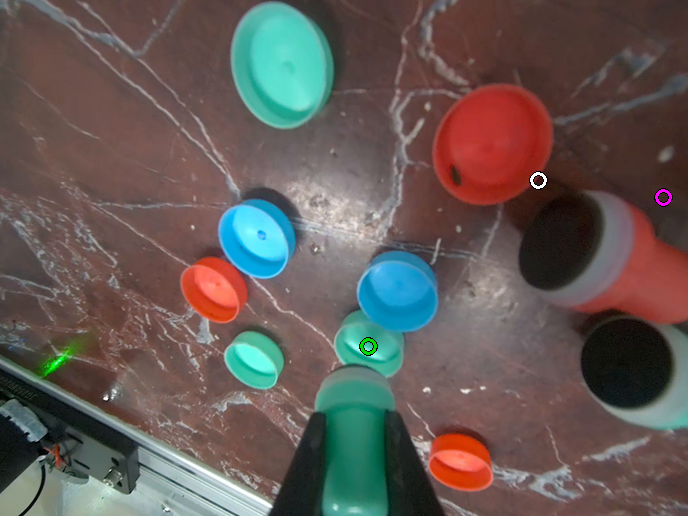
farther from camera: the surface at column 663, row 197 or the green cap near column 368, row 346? The green cap near column 368, row 346 is deeper.
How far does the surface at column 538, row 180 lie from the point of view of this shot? Roughly 81 mm.
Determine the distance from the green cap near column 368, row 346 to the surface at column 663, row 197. Around 96 mm.
